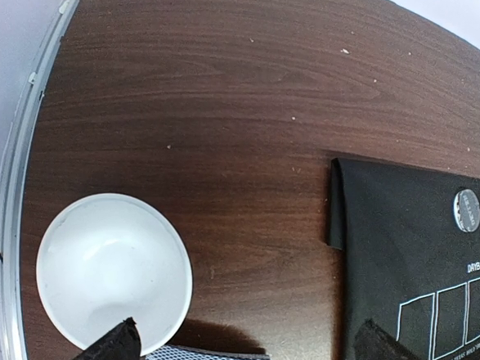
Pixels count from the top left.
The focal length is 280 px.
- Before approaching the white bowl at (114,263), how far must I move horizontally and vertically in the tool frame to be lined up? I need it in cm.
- Left by 11.1 cm, then down by 4.9 cm
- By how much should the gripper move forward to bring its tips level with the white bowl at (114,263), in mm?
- 102 mm
